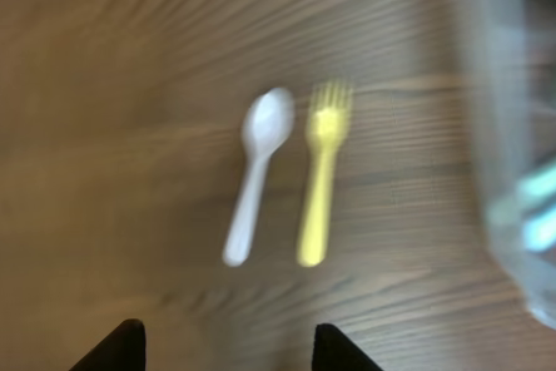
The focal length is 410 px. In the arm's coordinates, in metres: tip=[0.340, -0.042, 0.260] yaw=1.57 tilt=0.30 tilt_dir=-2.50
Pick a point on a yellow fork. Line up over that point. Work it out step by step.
Yellow fork: pixel (332, 100)
Spot straight below the gripper: (287, 166)
Error right in the picture: about 0.035 m
Error up in the picture: about 0.057 m
Picture right, in the arm's axes = (cos(yaw), sin(yaw)) = (cos(1.57), sin(1.57)) = (0.001, 1.000)
Picture up, in the arm's axes = (-sin(yaw), cos(yaw)) = (-1.000, 0.001)
Move = error right * picture right + error up * picture up = 0.035 * (0.001, 1.000) + 0.057 * (-1.000, 0.001) = (-0.057, 0.035) m
Goal = tip + move = (0.340, -0.042) + (-0.057, 0.035) = (0.283, -0.007) m
Length of the move = sqrt((-0.057)^2 + 0.035^2) = 0.067 m
Lined up already (within 0.02 m)? 0.067 >= 0.02, so no
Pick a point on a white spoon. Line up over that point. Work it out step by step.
White spoon: pixel (271, 115)
Spot straight below the gripper: (287, 166)
Error right in the picture: about -0.014 m
Error up in the picture: about 0.044 m
Picture right, in the arm's axes = (cos(yaw), sin(yaw)) = (cos(1.57), sin(1.57)) = (0.001, 1.000)
Picture up, in the arm's axes = (-sin(yaw), cos(yaw)) = (-1.000, 0.001)
Move = error right * picture right + error up * picture up = -0.014 * (0.001, 1.000) + 0.044 * (-1.000, 0.001) = (-0.044, -0.014) m
Goal = tip + move = (0.340, -0.042) + (-0.044, -0.014) = (0.296, -0.056) m
Length of the move = sqrt((-0.044)^2 + (-0.014)^2) = 0.046 m
Lined up already (within 0.02 m)? 0.046 >= 0.02, so no
